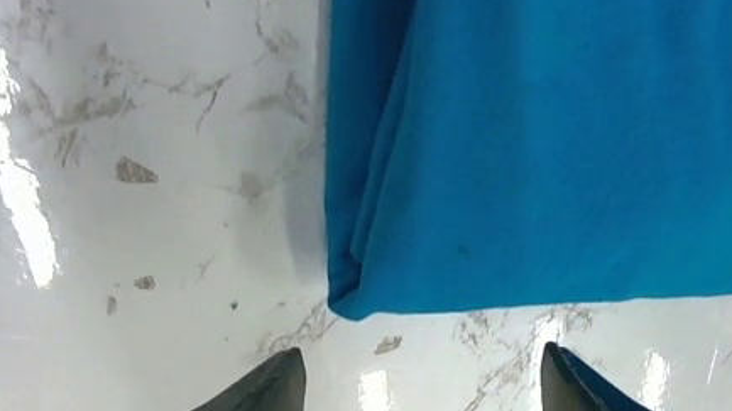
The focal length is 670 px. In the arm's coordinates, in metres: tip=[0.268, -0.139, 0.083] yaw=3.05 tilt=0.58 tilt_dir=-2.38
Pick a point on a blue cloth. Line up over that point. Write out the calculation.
Blue cloth: pixel (614, 85)
Where the gripper would land: (347, 266)
Offset right in the image: about 0.080 m
Offset up in the image: about 0.048 m
Image right, in the arm's axes = (cos(yaw), sin(yaw)) = (cos(3.05), sin(3.05)) = (-0.996, 0.091)
Image up, in the arm's axes = (-sin(yaw), cos(yaw)) = (-0.091, -0.996)
Move = offset right * image right + offset up * image up = 0.080 * (-0.996, 0.091) + 0.048 * (-0.091, -0.996) = (-0.084, -0.041) m
New position = tip + move = (0.268, -0.139) + (-0.084, -0.041) = (0.184, -0.180) m
Length of the move = sqrt((-0.084)^2 + (-0.041)^2) = 0.093 m
Lined up already (within 0.02 m)? 0.093 >= 0.02, so no
